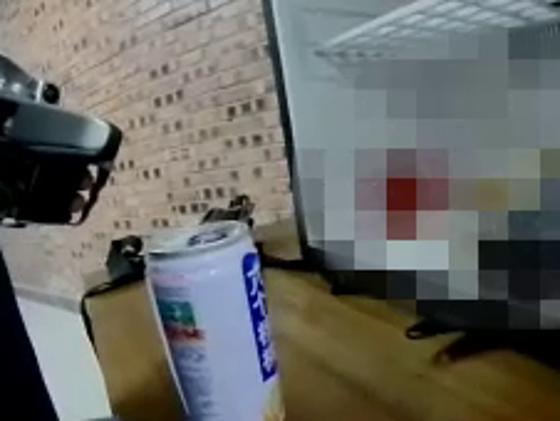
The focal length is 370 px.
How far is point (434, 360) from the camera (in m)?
0.277
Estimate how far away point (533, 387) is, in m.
0.220
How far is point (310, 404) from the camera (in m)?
0.259
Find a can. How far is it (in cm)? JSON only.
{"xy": [221, 352], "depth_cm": 17.0}
